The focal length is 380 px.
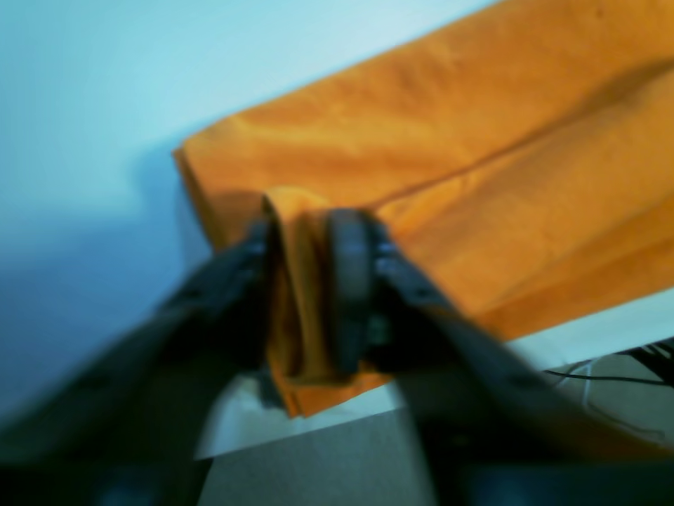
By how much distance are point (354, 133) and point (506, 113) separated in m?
0.06

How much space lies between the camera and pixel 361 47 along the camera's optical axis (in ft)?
0.45

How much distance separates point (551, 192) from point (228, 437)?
17.1cm

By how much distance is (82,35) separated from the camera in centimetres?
13.6

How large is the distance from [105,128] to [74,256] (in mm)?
56

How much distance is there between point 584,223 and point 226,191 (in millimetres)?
131

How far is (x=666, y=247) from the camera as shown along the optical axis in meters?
0.15

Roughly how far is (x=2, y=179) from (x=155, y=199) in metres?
0.07

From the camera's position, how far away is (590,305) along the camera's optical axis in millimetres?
155

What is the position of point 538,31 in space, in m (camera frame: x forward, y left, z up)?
(0.134, -0.068, 0.075)

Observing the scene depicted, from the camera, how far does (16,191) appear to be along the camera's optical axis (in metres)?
0.15

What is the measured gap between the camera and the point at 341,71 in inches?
5.45

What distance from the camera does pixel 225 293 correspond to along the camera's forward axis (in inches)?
3.28

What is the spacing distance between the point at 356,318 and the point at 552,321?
0.10 m

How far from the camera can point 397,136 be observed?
13.9 cm

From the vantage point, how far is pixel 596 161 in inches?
5.52

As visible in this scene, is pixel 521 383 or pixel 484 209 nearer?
pixel 521 383

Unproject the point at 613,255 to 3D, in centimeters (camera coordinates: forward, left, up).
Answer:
(15.2, -10.5, -0.1)

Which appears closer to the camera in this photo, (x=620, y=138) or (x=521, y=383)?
(x=521, y=383)

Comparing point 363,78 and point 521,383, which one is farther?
point 363,78

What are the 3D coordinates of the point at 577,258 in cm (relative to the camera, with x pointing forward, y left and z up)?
(14.9, -9.0, -0.2)
